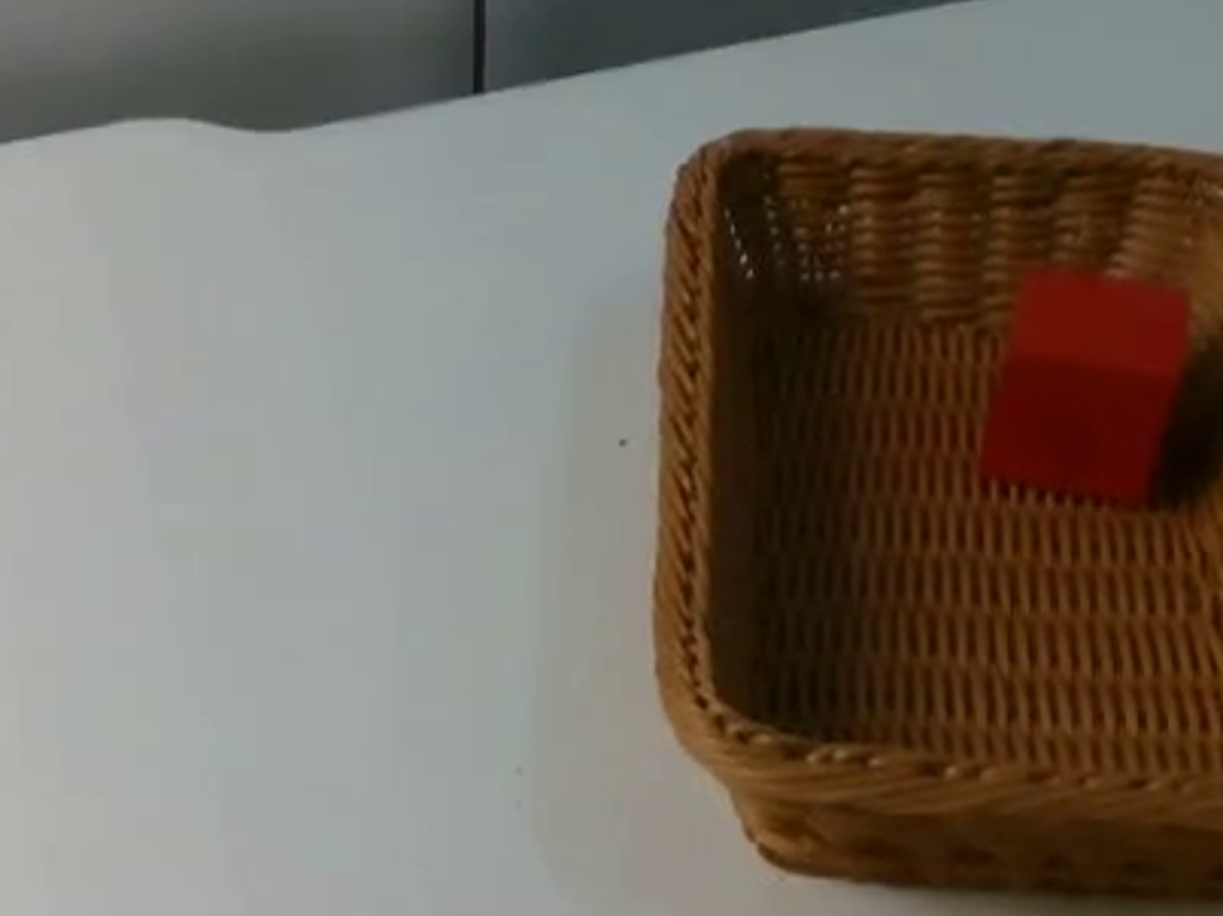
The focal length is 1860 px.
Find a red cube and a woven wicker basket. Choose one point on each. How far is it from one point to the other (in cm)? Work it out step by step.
Red cube: pixel (1087, 383), depth: about 55.6 cm
Woven wicker basket: pixel (936, 814), depth: about 45.0 cm
Gap in the image plane: about 14.0 cm
Depth gap = 55.6 - 45.0 = 10.6 cm
Straight-line distance = sqrt(gap in the image plane^2 + depth gap^2) = sqrt(14.0^2 + 10.6^2) = 17.6 cm
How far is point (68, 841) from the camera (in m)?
0.504
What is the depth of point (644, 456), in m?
0.614
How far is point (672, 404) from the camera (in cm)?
54.3
